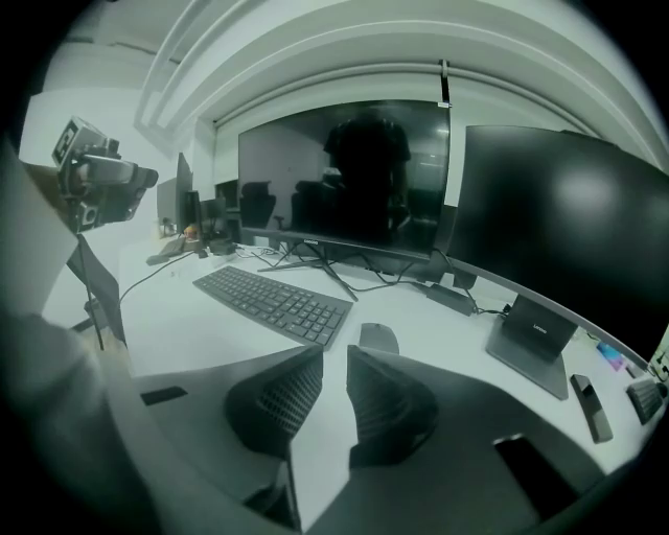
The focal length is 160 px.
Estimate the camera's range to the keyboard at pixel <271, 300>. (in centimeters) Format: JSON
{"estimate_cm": 31.5}
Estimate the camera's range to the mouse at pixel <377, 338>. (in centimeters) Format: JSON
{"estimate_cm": 23.2}
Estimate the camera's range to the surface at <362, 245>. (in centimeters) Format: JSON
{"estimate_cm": 38.6}
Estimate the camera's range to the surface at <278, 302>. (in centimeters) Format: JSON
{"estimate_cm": 31.2}
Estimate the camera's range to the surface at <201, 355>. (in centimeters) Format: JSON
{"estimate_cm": 18.0}
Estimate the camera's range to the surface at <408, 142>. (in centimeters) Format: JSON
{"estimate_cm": 26.0}
